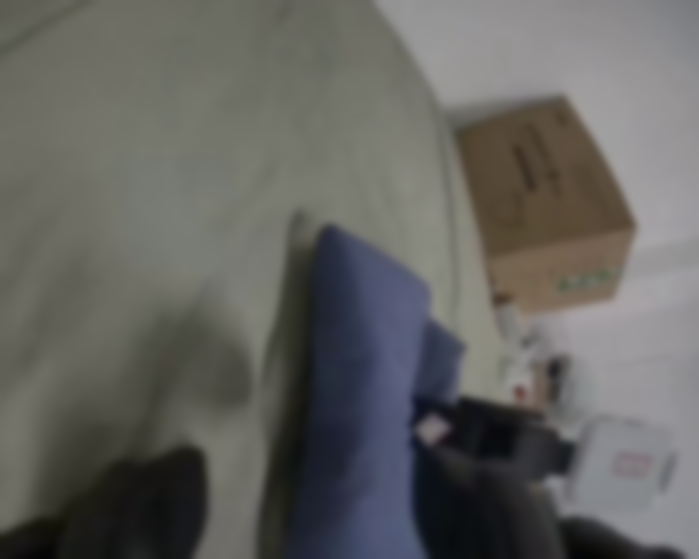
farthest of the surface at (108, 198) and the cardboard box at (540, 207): the cardboard box at (540, 207)
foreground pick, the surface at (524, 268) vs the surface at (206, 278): the surface at (206, 278)
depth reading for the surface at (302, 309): 6.6 inches
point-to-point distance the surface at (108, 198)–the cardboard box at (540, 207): 41.6 inches
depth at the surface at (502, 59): 35.1 inches
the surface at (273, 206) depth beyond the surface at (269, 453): 1.6 inches
